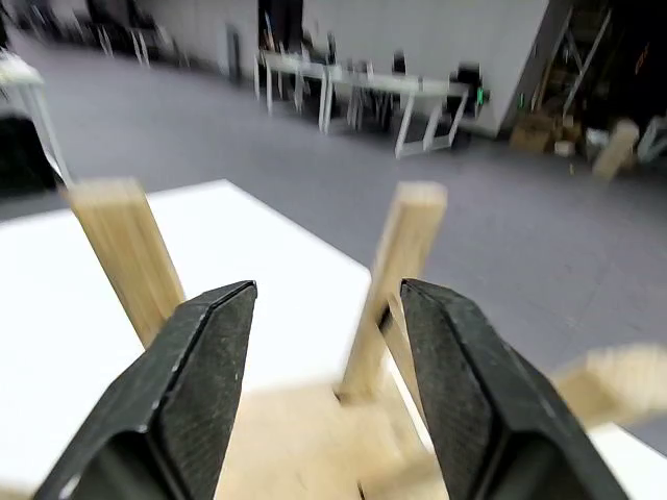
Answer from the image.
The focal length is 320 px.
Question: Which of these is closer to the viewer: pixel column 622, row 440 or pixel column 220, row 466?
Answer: pixel column 220, row 466

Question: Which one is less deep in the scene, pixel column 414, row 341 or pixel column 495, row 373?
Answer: pixel column 495, row 373

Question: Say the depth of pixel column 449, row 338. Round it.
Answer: 0.07 metres

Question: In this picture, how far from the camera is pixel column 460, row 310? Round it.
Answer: 0.07 metres

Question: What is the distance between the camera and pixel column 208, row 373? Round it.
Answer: 0.07 metres

